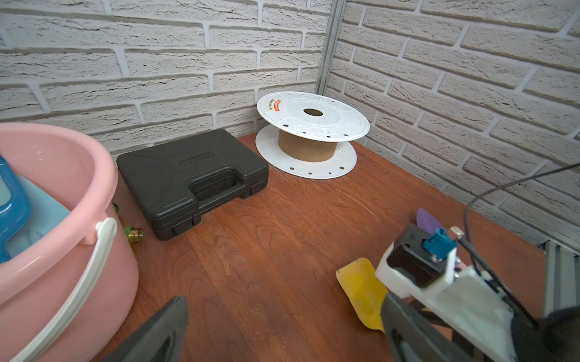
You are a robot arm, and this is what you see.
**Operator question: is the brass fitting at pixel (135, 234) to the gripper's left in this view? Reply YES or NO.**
YES

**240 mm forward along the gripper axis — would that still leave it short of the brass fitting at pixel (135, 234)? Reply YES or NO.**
NO

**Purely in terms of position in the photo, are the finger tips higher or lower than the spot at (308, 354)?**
higher

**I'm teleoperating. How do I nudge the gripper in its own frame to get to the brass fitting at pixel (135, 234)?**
left by 233 mm, then down by 117 mm, then forward by 188 mm

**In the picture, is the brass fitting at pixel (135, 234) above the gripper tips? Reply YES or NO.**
YES

